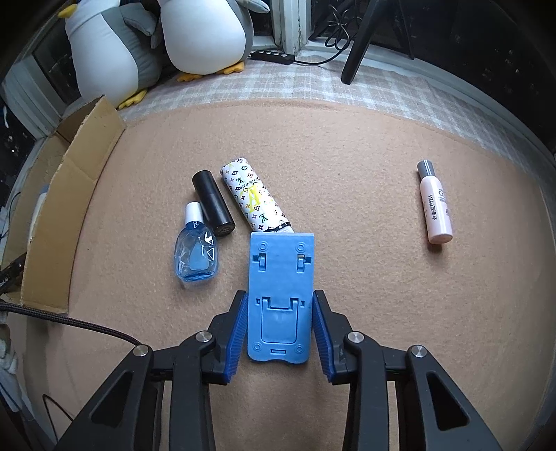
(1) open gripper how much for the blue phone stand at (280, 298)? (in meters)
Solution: 0.036
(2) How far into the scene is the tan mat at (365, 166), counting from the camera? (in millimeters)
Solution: 162
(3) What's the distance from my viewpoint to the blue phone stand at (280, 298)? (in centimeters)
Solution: 11.6
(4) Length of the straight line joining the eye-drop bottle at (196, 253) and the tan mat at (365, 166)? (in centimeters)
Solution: 14.7
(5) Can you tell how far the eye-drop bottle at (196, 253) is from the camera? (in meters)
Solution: 0.132
